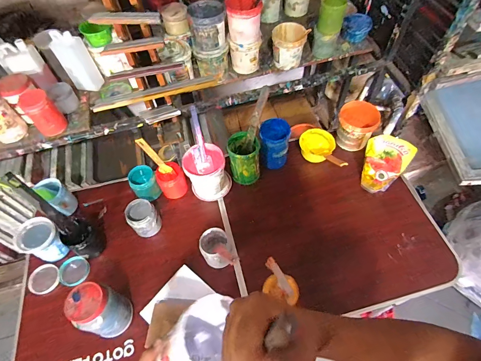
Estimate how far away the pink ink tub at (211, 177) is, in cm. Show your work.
Edges: (196, 144), (215, 201)
Actual size ≈ 18.9 cm
Size in the image = sqrt((215 - 196)^2 + (201 - 144)^2) = 60 px
Focal length ≈ 300 px
Depth = focal length * actual size / size in the image = 300 * 18.9 / 60 = 94.5 cm
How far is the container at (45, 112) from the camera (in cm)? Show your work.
Edges: (25, 90), (60, 134)
Actual size ≈ 19.0 cm
Size in the image = sqrt((60 - 25)^2 + (134 - 90)^2) = 56 px
Depth = focal length * actual size / size in the image = 300 * 19.0 / 56 = 101.8 cm
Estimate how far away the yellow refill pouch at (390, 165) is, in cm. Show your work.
Edges: (384, 134), (384, 191)
Actual size ≈ 16.8 cm
Size in the image = 191 - 134 = 57 px
Depth = focal length * actual size / size in the image = 300 * 16.8 / 57 = 88.4 cm
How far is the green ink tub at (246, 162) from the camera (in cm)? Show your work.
Edges: (243, 131), (243, 185)
Actual size ≈ 17.3 cm
Size in the image = 185 - 131 = 54 px
Depth = focal length * actual size / size in the image = 300 * 17.3 / 54 = 96.1 cm
